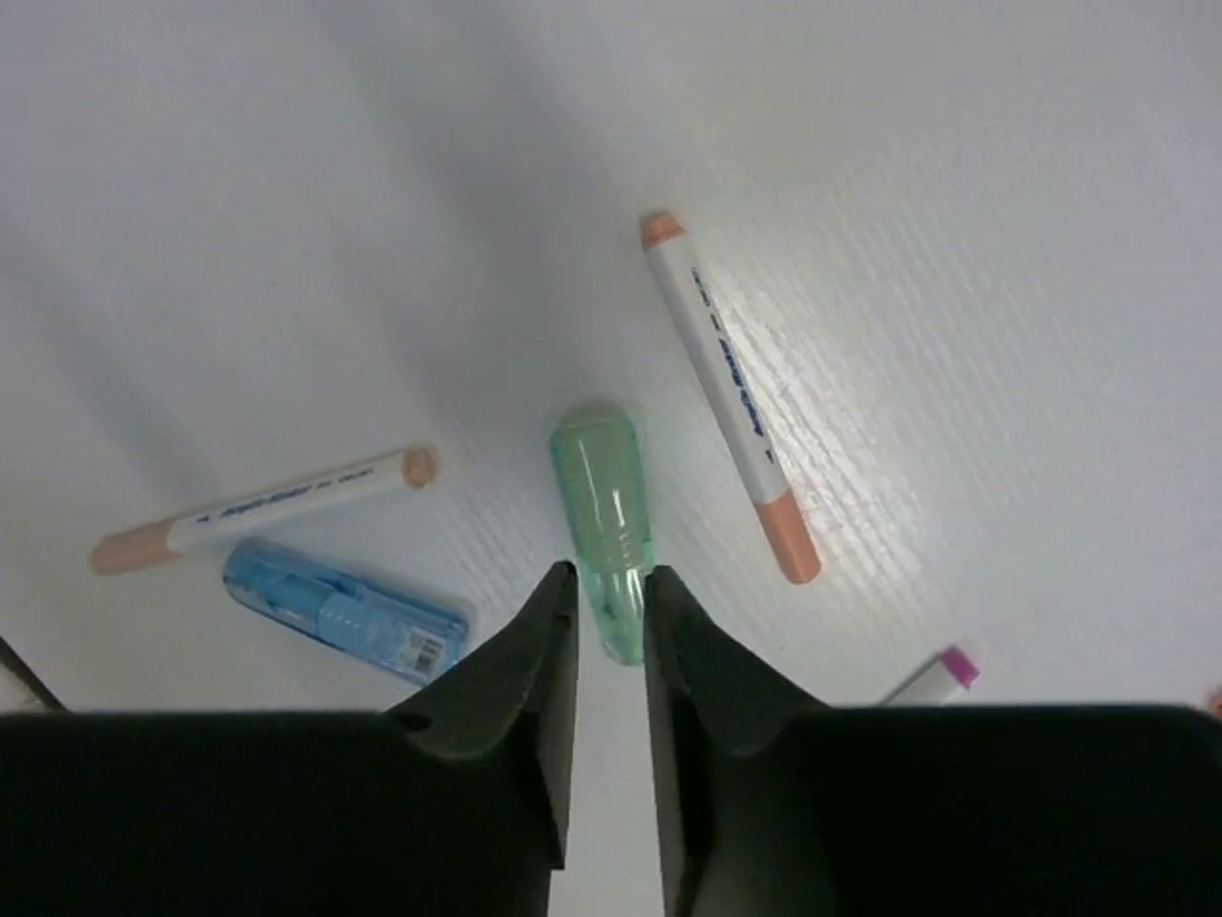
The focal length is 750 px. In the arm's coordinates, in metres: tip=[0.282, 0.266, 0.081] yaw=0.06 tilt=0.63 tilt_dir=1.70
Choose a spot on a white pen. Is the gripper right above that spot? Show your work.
White pen: pixel (669, 249)
Going straight down, the gripper lands at: (629, 470)
Error right in the image: about 0.012 m
Error up in the image: about 0.067 m
Image right, in the arm's axes = (cos(yaw), sin(yaw)) = (cos(0.06), sin(0.06)) = (0.998, 0.060)
Image up, in the arm's axes = (-sin(yaw), cos(yaw)) = (-0.060, 0.998)
Move = error right * image right + error up * image up = 0.012 * (0.998, 0.060) + 0.067 * (-0.060, 0.998) = (0.008, 0.068) m
Goal = tip + move = (0.282, 0.266) + (0.008, 0.068) = (0.290, 0.334) m
Distance to move = sqrt(0.008^2 + 0.068^2) = 0.068 m
Lined up (within 0.02 m)? 0.068 >= 0.02, so no
